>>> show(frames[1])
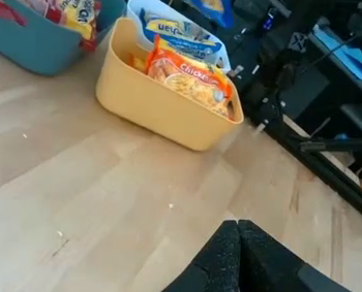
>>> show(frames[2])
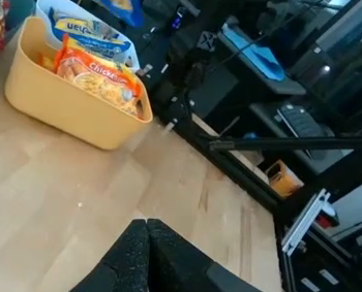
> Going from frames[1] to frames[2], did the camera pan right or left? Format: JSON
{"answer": "right"}
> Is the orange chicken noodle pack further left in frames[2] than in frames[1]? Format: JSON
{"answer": "yes"}
